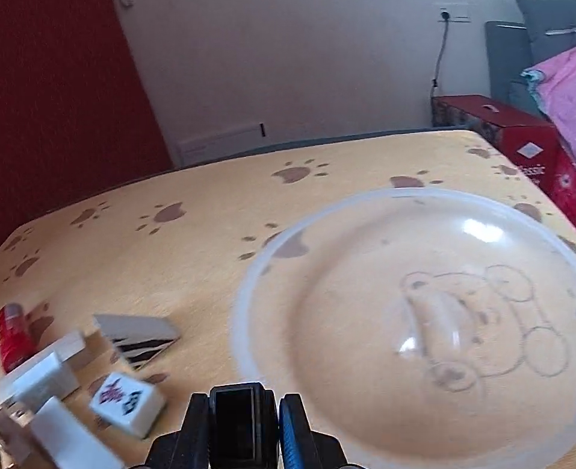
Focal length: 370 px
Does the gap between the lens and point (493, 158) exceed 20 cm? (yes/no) Yes.
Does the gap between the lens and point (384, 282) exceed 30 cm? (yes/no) No.
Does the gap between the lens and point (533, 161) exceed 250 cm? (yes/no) No.
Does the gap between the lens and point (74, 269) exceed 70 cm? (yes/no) No.
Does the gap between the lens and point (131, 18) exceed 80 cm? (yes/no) Yes.
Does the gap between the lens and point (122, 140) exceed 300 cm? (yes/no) No.
